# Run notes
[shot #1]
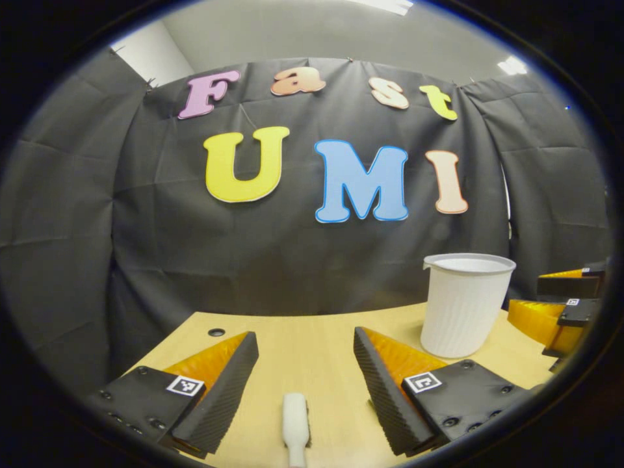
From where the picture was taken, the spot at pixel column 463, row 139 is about 59.4 centimeters away.
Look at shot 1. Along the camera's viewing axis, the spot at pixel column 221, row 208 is 59.3 centimeters out.
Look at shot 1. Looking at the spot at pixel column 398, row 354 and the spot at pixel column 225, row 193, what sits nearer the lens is the spot at pixel column 398, row 354.
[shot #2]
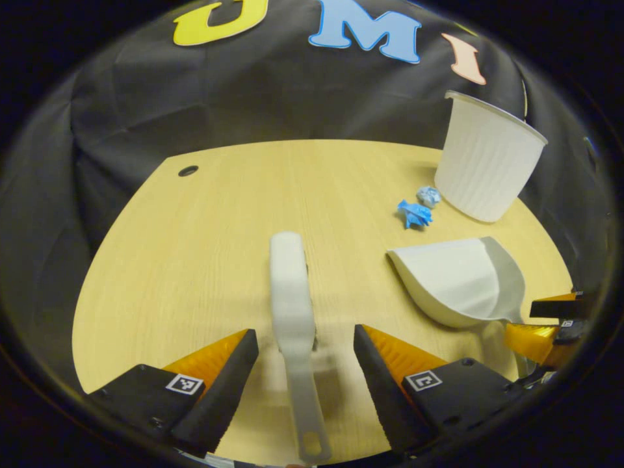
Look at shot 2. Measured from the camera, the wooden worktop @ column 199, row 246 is 28.6 centimeters away.
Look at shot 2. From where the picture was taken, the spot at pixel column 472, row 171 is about 28.8 centimeters away.
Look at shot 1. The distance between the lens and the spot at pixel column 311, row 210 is 62.1 centimeters.
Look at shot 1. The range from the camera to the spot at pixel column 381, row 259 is 65.3 centimeters.
